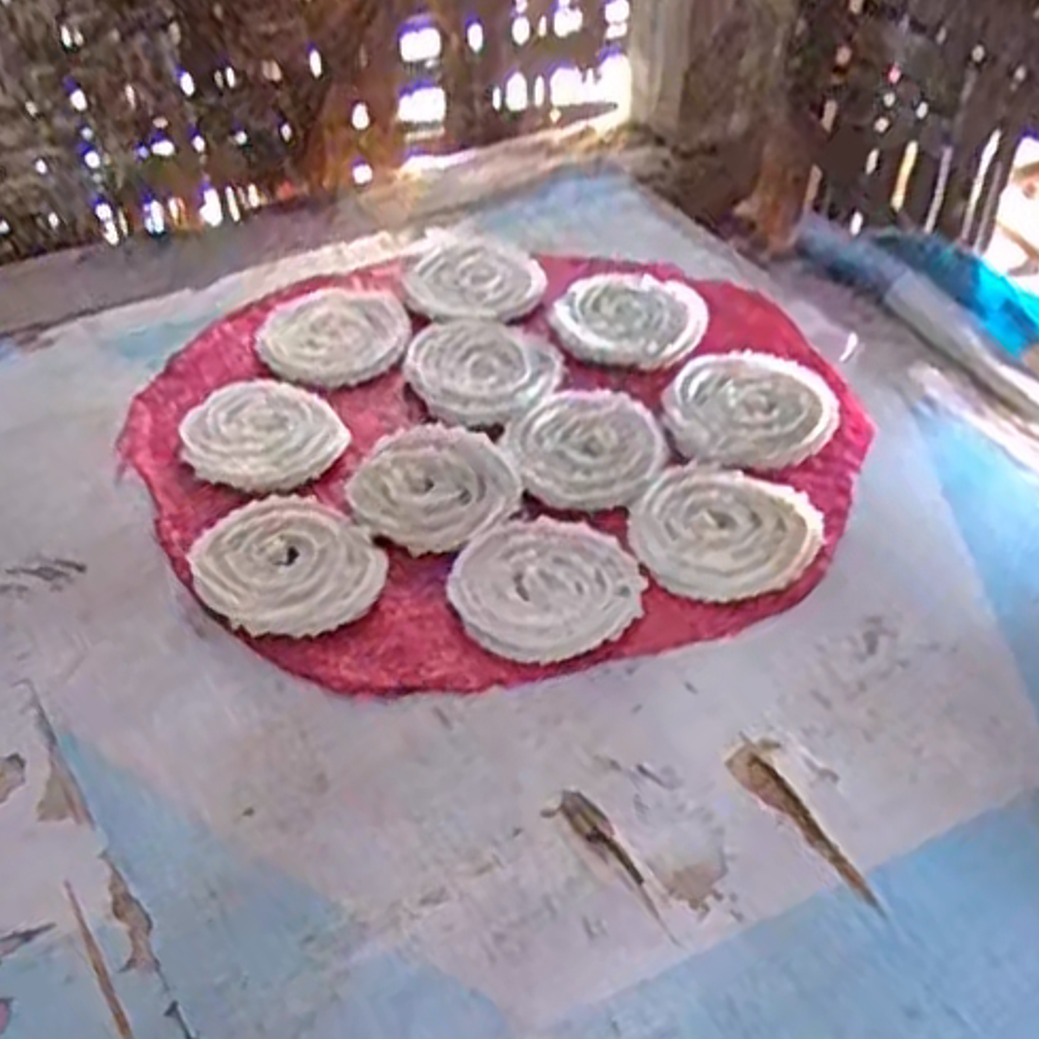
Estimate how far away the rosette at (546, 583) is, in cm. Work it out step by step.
Edges: (446, 588), (646, 588)
Actual size ≈ 8.4 cm
Apparent size = 646 − 446 = 200 px
Focal length ≈ 1350 px
Distance from the camera = focal length × actual size ÷ apparent size = 1350 × 8.4 ÷ 200 = 56.7 cm
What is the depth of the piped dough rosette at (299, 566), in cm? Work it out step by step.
Edges: (188, 566), (388, 566)
Actual size ≈ 8.6 cm
Apparent size = 388 − 188 = 200 px
Distance from the camera = focal length × actual size ÷ apparent size = 1350 × 8.6 ÷ 200 = 58.0 cm
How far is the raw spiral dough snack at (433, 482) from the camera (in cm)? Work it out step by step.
Edges: (344, 489), (522, 489)
Actual size ≈ 8.0 cm
Apparent size = 522 − 344 = 178 px
Distance from the camera = focal length × actual size ÷ apparent size = 1350 × 8.0 ÷ 178 = 60.7 cm
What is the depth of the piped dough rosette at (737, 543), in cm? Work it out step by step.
Edges: (627, 535), (824, 535)
Actual size ≈ 8.6 cm
Apparent size = 824 − 627 = 197 px
Distance from the camera = focal length × actual size ÷ apparent size = 1350 × 8.6 ÷ 197 = 58.9 cm
